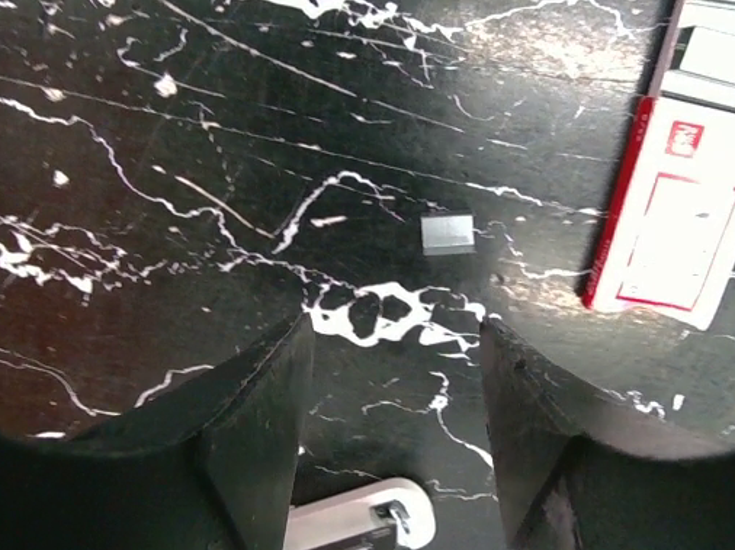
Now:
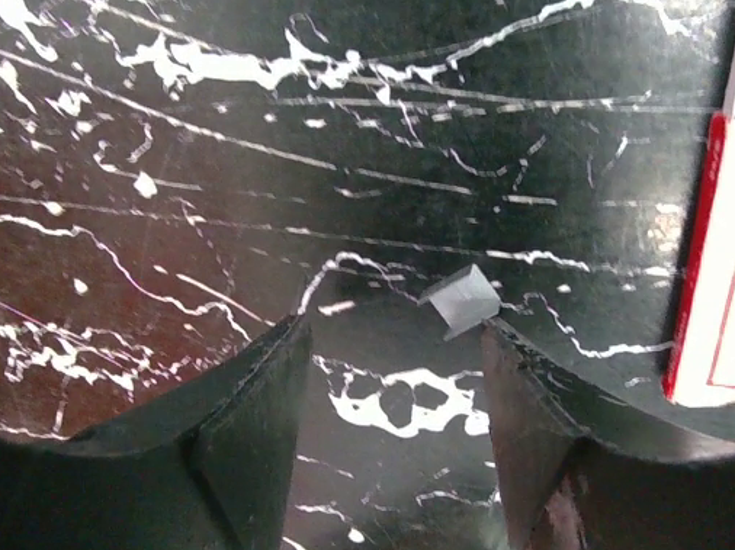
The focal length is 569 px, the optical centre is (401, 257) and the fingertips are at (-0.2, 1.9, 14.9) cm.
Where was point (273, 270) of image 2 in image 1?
[276, 180]
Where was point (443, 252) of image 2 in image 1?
[431, 179]
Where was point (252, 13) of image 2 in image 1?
out of view
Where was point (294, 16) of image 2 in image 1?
out of view
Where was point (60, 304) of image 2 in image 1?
[29, 195]
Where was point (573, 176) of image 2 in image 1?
[541, 129]
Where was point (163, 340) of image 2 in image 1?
[141, 241]
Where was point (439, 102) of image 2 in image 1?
[452, 56]
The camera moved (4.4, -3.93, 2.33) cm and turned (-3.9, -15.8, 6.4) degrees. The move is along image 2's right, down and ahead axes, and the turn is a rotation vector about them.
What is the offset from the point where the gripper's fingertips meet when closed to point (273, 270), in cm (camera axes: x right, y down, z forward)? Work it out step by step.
Match in image 1: (276, 180)
Lens distortion: small
Without the rotation = (276, 180) rotated by (3.9, 15.8, -6.4) degrees = (424, 148)
Shift in x = 424 - 273 = 151 px
Pixels from centre = 424 - 401 = 23 px
Depth = (focal length * move right - pixels from centre * move ahead) / shift = (569 * 4.4 - 23 * 2.33) / 151 = (2503.6 - 53.59) / 151 = 2450.01 / 151 = 16.2 cm
Right of the camera = (x - centre x) * depth / focal length = (273 - 401) * 16.2 / 569 = -3.6 cm
Down from the camera = (y - centre y) * depth / focal length = (270 - 257) * 16.2 / 569 = 0.4 cm
From the fingertips = (right, down, depth) - fingertips = (-3.6, 0.4, 16.2) - (-0.2, 1.9, 14.9) = (-3.4, -1.5, 1.3) cm
Between the fingers? no
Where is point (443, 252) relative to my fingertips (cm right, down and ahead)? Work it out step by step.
Match in image 1: (431, 179)
Lens distortion: small
Without the rotation = (431, 179) rotated by (3.9, 15.8, -6.4) degrees = (584, 121)
Shift in x = 584 - 443 = 141 px
Pixels from centre = 584 - 401 = 183 px
Depth = (focal length * move right - pixels from centre * move ahead) / shift = (569 * 4.4 - 183 * 2.33) / 141 = (2503.6 - 426.39) / 141 = 2077.21 / 141 = 14.7 cm
Right of the camera = (x - centre x) * depth / focal length = (443 - 401) * 14.7 / 569 = 1.1 cm
Down from the camera = (y - centre y) * depth / focal length = (252 - 257) * 14.7 / 569 = -0.1 cm
From the fingertips = (right, down, depth) - fingertips = (1.1, -0.1, 14.7) - (-0.2, 1.9, 14.9) = (1.3, -2.0, -0.2) cm
Between the fingers? maybe
